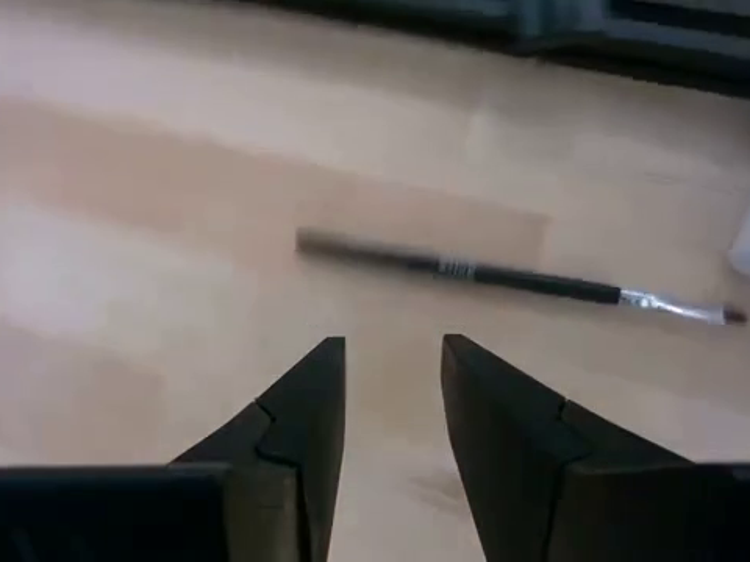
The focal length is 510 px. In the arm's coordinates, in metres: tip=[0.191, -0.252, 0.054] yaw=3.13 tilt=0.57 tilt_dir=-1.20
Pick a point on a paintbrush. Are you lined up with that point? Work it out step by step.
Paintbrush: pixel (507, 277)
Spot straight below the gripper: (429, 366)
Gap right in the image ≈ 0.026 m
Gap up in the image ≈ 0.028 m
Image right, in the arm's axes = (cos(yaw), sin(yaw)) = (cos(3.13), sin(3.13)) = (-1.000, 0.012)
Image up, in the arm's axes = (-sin(yaw), cos(yaw)) = (-0.012, -1.000)
Move = gap right · image right + gap up · image up = 0.026 · (-1.000, 0.012) + 0.028 · (-0.012, -1.000) = (-0.026, -0.028) m
Target = tip + move = (0.191, -0.252) + (-0.026, -0.028) = (0.165, -0.280) m
Distance to move = √((-0.026)² + (-0.028)²) = 0.038 m
Lined up (within 0.02 m)? 0.038 ≥ 0.02, so no
